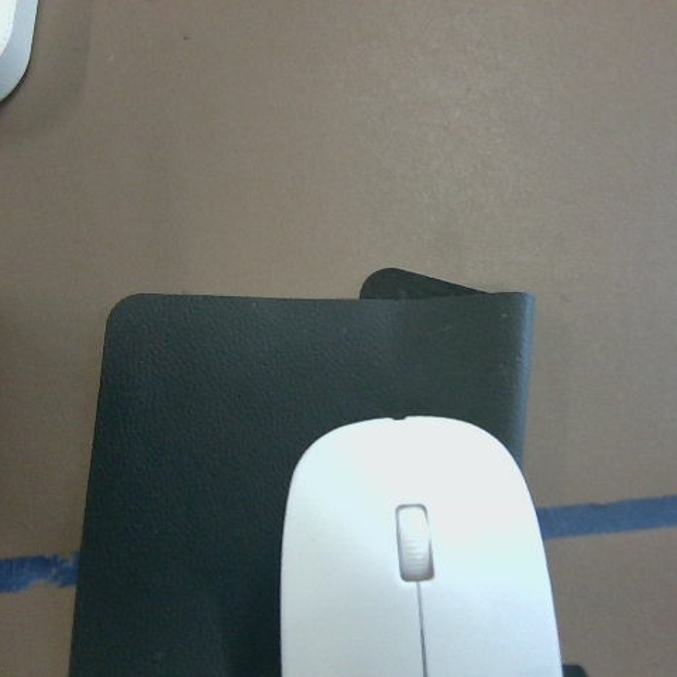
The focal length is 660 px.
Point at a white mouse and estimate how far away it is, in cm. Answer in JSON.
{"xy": [377, 532], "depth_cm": 14.8}
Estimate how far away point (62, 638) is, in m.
0.20
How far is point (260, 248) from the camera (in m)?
0.23
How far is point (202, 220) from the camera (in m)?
0.23
